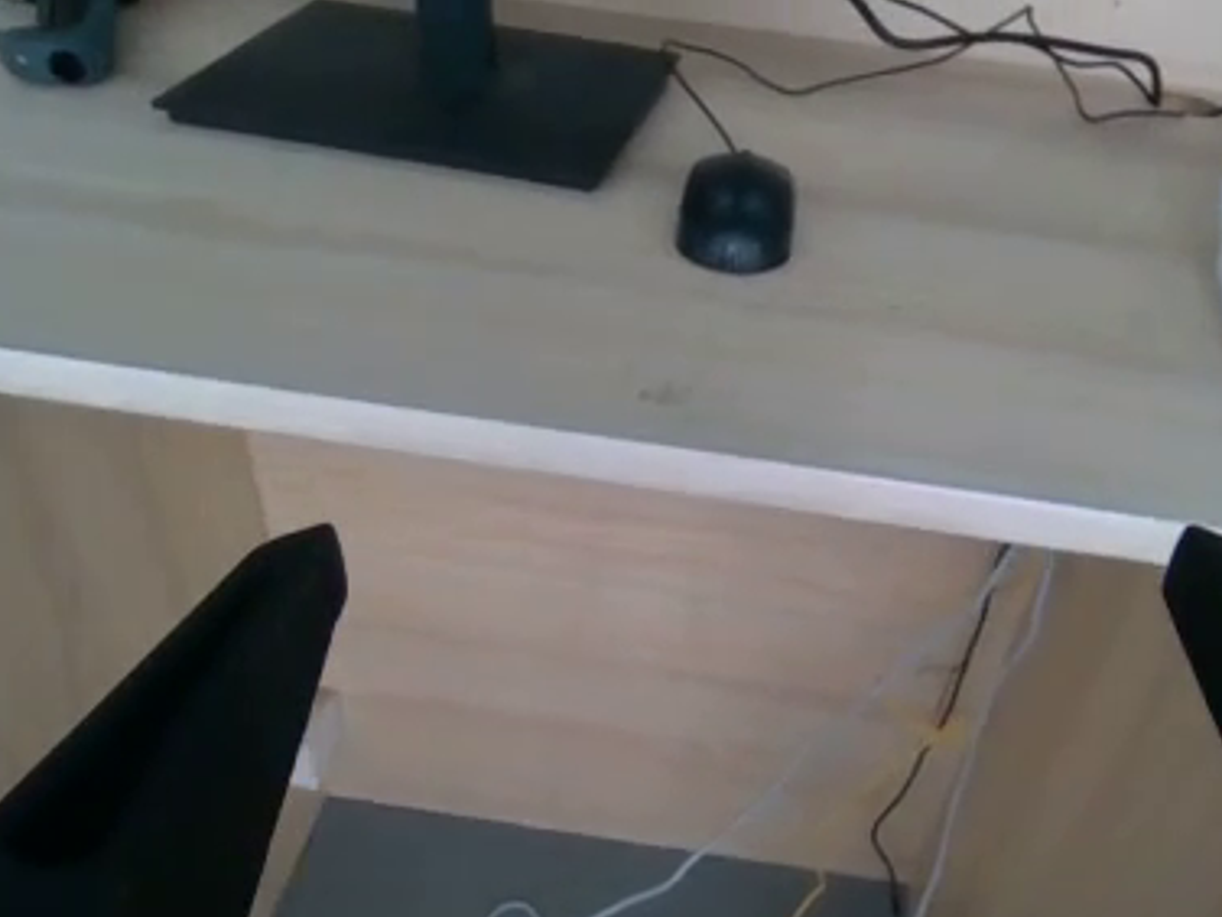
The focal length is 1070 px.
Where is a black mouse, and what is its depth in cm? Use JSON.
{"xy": [739, 186], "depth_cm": 44.5}
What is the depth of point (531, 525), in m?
0.937
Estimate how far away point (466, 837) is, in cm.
124.0
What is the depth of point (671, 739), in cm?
112.2
